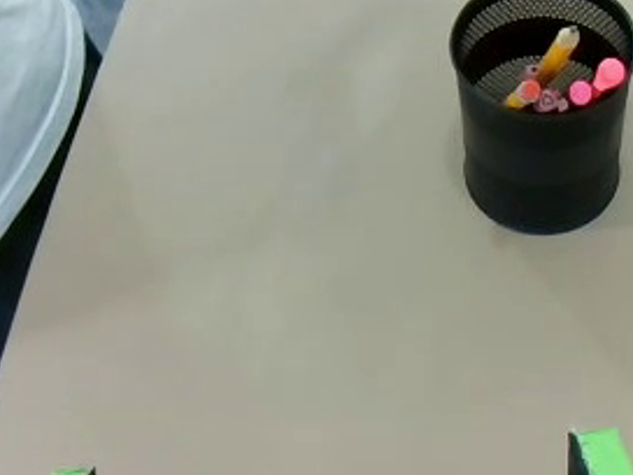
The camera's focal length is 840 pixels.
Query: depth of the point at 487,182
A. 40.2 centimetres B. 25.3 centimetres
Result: A
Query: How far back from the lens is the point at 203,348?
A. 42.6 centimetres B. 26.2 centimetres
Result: A
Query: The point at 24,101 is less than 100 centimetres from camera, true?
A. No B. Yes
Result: B
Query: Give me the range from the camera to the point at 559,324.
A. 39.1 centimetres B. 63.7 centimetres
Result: A
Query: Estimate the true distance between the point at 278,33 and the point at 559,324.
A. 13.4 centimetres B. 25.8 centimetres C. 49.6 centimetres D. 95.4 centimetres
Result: B
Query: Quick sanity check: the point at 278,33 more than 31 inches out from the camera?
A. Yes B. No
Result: B
